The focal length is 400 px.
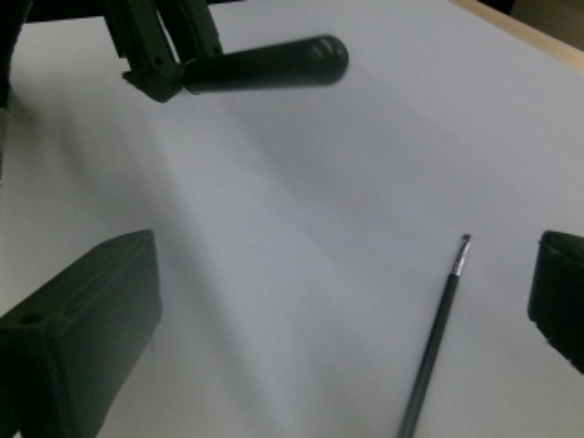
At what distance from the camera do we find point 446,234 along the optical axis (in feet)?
0.77

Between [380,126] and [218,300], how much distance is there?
0.623 ft

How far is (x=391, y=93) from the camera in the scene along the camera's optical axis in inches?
13.61

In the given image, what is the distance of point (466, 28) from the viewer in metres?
0.44

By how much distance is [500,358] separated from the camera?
0.18 meters

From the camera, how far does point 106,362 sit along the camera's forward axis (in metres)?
0.07

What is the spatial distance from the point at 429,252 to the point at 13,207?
25.4cm

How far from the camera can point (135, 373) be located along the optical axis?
0.18 meters

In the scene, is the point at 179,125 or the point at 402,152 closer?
the point at 402,152

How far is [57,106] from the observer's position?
12.94 inches

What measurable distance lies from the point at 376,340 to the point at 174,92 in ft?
0.46

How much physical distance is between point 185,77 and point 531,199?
22.8 cm

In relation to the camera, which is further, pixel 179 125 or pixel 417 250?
pixel 179 125

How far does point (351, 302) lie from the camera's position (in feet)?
0.67

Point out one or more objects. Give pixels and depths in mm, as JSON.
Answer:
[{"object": "thick brush", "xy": [263, 62], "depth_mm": 106}, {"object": "thin brush", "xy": [437, 336], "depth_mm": 185}]

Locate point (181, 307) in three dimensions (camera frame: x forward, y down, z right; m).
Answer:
(0.202, 0.045, -0.055)

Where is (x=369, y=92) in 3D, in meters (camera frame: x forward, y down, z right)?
(0.347, -0.112, 0.069)

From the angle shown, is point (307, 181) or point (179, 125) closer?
point (307, 181)
